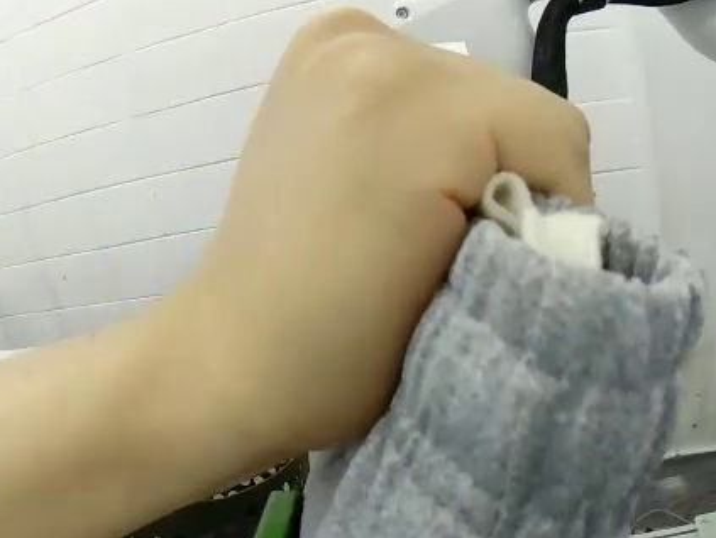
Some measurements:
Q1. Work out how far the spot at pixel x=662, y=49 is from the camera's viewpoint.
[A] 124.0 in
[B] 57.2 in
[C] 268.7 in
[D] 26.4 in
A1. [B]

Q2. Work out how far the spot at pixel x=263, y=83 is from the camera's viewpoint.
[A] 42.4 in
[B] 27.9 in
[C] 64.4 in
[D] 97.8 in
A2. [C]

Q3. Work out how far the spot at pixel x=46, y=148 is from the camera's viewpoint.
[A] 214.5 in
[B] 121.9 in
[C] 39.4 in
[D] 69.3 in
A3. [D]

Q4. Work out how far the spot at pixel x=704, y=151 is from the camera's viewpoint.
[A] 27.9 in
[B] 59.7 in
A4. [B]

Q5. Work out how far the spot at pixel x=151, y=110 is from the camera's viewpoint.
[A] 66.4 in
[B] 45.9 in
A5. [A]

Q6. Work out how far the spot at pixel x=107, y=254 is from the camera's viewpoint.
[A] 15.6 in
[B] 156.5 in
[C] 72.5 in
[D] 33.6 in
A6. [C]

